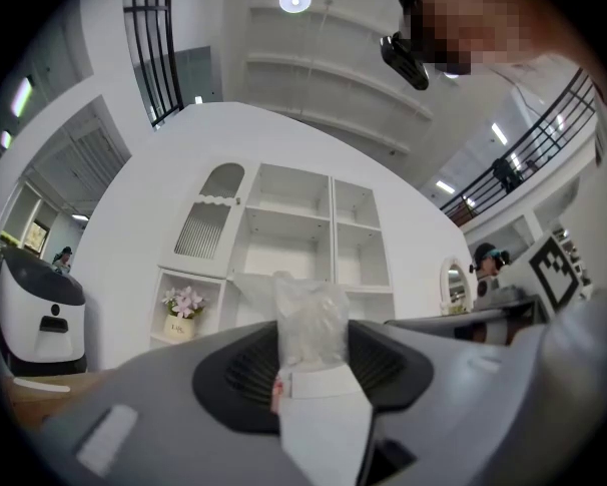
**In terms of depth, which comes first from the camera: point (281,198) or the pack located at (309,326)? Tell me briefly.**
It looks like the pack located at (309,326) is nearer.

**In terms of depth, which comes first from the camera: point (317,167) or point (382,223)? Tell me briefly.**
It looks like point (382,223) is nearer.

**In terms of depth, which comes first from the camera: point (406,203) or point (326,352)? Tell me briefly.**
It looks like point (326,352) is nearer.

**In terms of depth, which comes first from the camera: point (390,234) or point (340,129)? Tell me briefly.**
It looks like point (390,234) is nearer.

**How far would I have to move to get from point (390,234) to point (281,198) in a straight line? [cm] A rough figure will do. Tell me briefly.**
My estimate is 86 centimetres.

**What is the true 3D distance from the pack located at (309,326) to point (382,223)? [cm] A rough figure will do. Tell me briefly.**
Roughly 83 centimetres.

